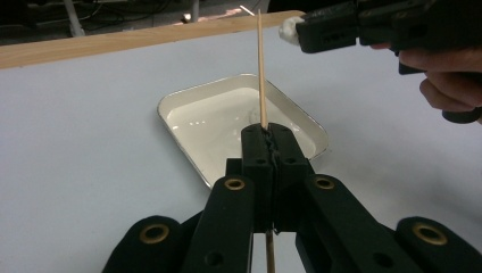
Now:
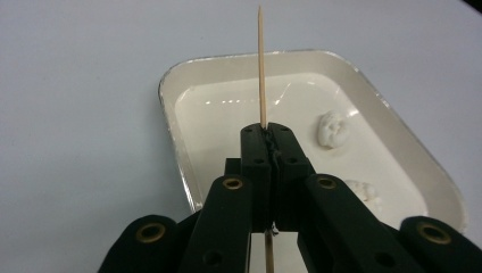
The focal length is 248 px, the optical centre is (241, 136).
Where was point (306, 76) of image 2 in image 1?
[240, 91]
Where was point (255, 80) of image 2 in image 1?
[209, 98]
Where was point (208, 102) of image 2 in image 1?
[185, 116]
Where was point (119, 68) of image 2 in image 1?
[128, 107]
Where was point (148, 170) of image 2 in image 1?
[162, 154]
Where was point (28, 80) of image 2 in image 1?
[79, 123]
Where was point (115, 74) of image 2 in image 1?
[126, 110]
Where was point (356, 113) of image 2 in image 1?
[272, 105]
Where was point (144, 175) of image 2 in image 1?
[161, 157]
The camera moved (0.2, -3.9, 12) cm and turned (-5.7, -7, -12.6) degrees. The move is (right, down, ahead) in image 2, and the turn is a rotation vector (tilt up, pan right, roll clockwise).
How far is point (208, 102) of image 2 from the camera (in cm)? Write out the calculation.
In image 1: (185, 116)
Lens distortion: small
Corrected for the turn = (185, 116) rotated by (5.7, 7, 12.6) degrees = (224, 83)
Disparity in y = 83 - 102 = -19 px
Pixels from centre = 83 - 136 = -53 px
Depth = (focal length * move down - pixels from centre * move ahead) / disparity = (248 * (-3.9) - (-53) * 12) / (-19) = (-967.2 - (-636)) / (-19) = -331.2 / (-19) = 17.4 cm
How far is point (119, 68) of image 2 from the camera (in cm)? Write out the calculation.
In image 1: (128, 107)
Lens distortion: small
Corrected for the turn = (128, 107) rotated by (5.7, 7, 12.6) degrees = (172, 63)
Disparity in x = 172 - 119 = 53 px
Pixels from centre = 172 - 241 = -69 px
Depth = (focal length * move right - pixels from centre * move ahead) / disparity = (248 * 0.2 - (-69) * 12) / 53 = (49.6 - (-828)) / 53 = 877.6 / 53 = 16.6 cm
